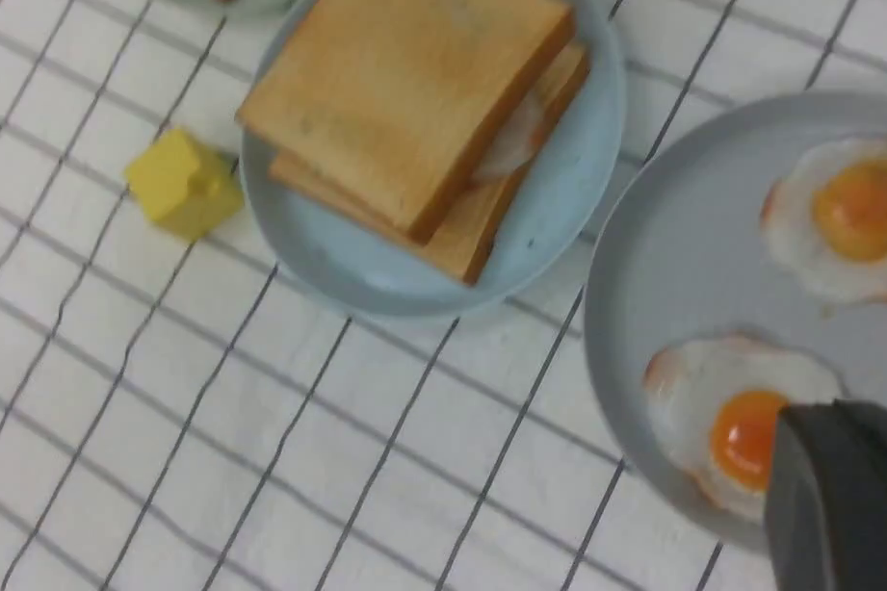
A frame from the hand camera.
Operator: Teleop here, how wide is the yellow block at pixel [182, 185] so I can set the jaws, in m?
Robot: Measured across, the yellow block at pixel [182, 185] comes to 0.045 m.
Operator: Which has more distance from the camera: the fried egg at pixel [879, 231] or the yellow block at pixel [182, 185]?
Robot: Of the yellow block at pixel [182, 185] and the fried egg at pixel [879, 231], the one sitting further away is the yellow block.
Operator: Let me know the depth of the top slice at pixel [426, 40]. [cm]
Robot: The estimated depth of the top slice at pixel [426, 40] from the camera is 38.9 cm.
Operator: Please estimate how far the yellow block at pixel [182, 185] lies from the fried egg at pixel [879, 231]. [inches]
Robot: The fried egg at pixel [879, 231] lies at a distance from the yellow block at pixel [182, 185] of about 12.2 in.
